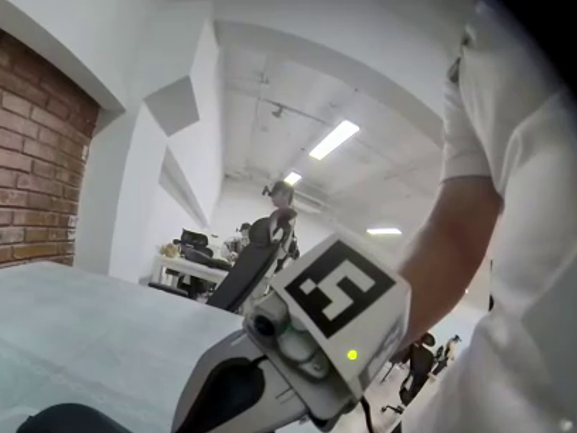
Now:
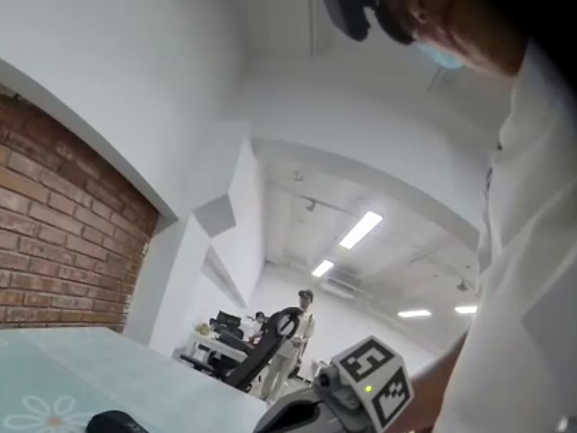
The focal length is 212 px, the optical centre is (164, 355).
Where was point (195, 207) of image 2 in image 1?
[147, 94]
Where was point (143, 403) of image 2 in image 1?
[116, 361]
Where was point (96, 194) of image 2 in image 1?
[7, 85]
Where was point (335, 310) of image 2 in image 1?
[302, 225]
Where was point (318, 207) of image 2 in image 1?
[286, 113]
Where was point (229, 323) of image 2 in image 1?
[195, 243]
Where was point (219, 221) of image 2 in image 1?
[179, 114]
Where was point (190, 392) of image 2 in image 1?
[175, 326]
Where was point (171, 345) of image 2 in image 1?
[135, 274]
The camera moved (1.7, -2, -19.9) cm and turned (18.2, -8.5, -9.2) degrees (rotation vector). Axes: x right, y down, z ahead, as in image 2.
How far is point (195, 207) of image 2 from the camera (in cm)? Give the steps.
Same point in image 1: (147, 94)
Lens distortion: too large to triangulate
Depth ≈ 99.3 cm
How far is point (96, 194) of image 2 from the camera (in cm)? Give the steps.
Same point in image 1: (7, 85)
Lens distortion: too large to triangulate
Depth ≈ 70.3 cm
